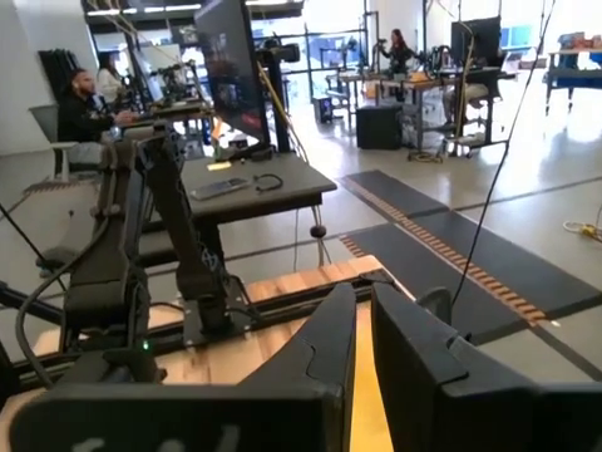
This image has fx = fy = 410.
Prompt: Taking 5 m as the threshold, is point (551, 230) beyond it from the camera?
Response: No

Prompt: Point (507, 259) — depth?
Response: About 2.63 m

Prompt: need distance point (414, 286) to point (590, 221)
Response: About 1.71 m

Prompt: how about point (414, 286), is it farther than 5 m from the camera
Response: No

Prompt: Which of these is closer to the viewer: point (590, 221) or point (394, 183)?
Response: Point (590, 221)

